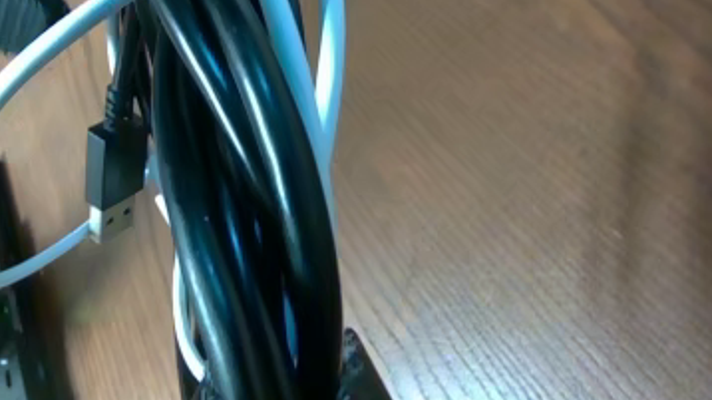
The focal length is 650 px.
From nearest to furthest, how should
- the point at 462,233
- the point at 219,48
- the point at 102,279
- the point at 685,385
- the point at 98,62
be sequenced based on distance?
the point at 219,48
the point at 685,385
the point at 462,233
the point at 102,279
the point at 98,62

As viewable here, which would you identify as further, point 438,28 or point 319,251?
point 438,28

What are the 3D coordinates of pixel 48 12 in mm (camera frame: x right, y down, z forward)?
(-59, -36, 115)

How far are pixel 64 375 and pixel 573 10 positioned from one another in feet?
1.310

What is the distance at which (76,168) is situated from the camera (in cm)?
51.6

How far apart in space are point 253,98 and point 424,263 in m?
0.248

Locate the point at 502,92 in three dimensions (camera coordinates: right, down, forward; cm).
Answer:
(6.9, -5.2, 32.0)

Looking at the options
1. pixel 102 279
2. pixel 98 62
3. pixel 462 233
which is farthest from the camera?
pixel 98 62

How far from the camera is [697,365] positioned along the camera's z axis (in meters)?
0.247

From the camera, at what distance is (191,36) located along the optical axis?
76mm

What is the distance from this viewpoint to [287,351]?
0.078 metres

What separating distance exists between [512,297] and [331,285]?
223 millimetres

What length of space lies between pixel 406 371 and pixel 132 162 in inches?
7.74

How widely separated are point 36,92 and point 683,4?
0.549 meters

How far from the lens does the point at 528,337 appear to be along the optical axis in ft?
0.923

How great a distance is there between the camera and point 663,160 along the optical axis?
0.273 metres

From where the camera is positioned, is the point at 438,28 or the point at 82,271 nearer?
the point at 438,28

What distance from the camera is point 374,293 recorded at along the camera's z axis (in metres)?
0.326

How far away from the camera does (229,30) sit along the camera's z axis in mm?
77

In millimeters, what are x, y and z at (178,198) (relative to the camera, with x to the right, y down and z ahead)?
(-22, 0, 78)

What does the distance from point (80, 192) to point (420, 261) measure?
315mm

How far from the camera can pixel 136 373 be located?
1.330 feet

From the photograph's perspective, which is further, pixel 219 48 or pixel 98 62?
pixel 98 62
